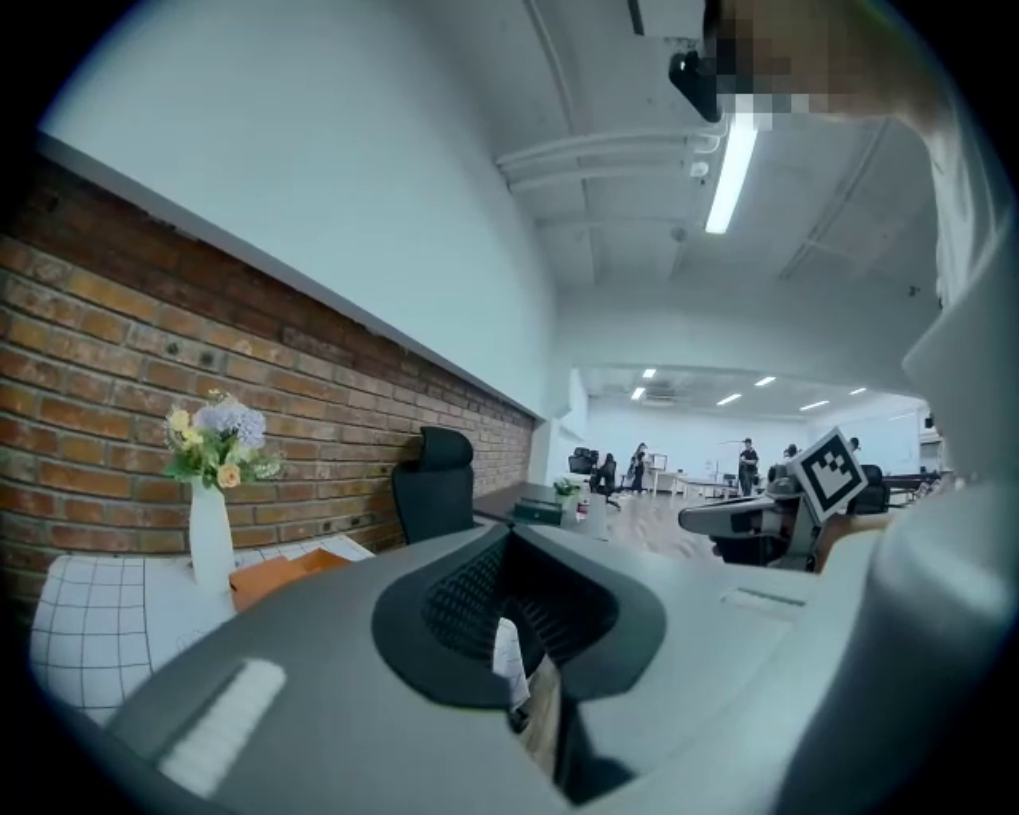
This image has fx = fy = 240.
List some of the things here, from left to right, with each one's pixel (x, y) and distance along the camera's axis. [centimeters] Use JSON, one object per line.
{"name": "black office chair", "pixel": [432, 494], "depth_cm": 88.1}
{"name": "dark green box", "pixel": [548, 513], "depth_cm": 114.3}
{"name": "black office chair", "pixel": [580, 464], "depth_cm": 445.5}
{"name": "black office chair", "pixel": [602, 479], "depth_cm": 429.8}

